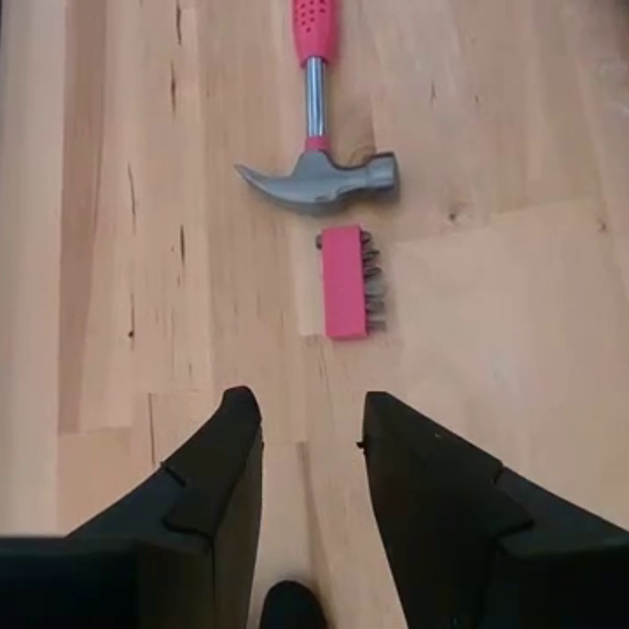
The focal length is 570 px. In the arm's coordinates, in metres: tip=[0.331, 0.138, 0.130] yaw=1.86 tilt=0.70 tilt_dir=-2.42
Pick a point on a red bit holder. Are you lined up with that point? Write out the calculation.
Red bit holder: at (350, 289)
Where the gripper would land if it went straight down: (407, 449)
Error right in the image ≈ -0.018 m
Error up in the image ≈ 0.068 m
Image right, in the arm's axes = (cos(yaw), sin(yaw)) = (cos(1.86), sin(1.86)) = (-0.285, 0.958)
Image up, in the arm's axes = (-sin(yaw), cos(yaw)) = (-0.958, -0.285)
Move = error right · image right + error up · image up = -0.018 · (-0.285, 0.958) + 0.068 · (-0.958, -0.285) = (-0.060, -0.037) m
New position = tip + move = (0.331, 0.138) + (-0.060, -0.037) = (0.271, 0.101) m
Length of the move = √((-0.060)² + (-0.037)²) = 0.070 m
Lined up (within 0.02 m)? 0.070 ≥ 0.02, so no
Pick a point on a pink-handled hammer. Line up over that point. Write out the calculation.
Pink-handled hammer: at (315, 191)
Where the gripper would land if it went straight down: (407, 449)
Error right in the image ≈ -0.030 m
Error up in the image ≈ 0.112 m
Image right, in the arm's axes = (cos(yaw), sin(yaw)) = (cos(1.86), sin(1.86)) = (-0.285, 0.958)
Image up, in the arm's axes = (-sin(yaw), cos(yaw)) = (-0.958, -0.285)
Move = error right · image right + error up · image up = -0.030 · (-0.285, 0.958) + 0.112 · (-0.958, -0.285) = (-0.099, -0.061) m
New position = tip + move = (0.331, 0.138) + (-0.099, -0.061) = (0.232, 0.077) m
Length of the move = √((-0.099)² + (-0.061)²) = 0.116 m
Lined up to begin with (within 0.02 m)? 0.116 ≥ 0.02, so no
